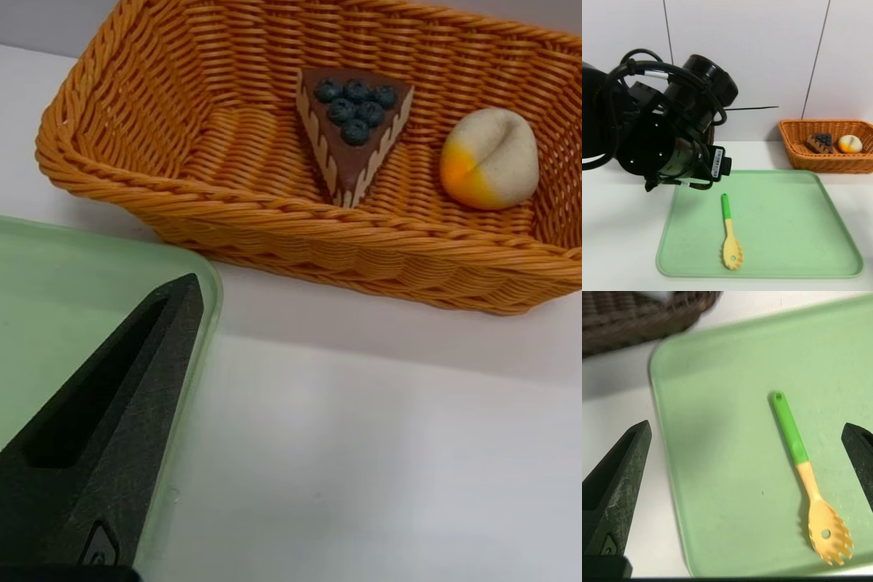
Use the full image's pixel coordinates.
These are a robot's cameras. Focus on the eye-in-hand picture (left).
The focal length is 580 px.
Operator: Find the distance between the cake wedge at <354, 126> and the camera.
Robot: 32.7 cm
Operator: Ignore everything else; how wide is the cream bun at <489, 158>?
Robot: 6.0 cm
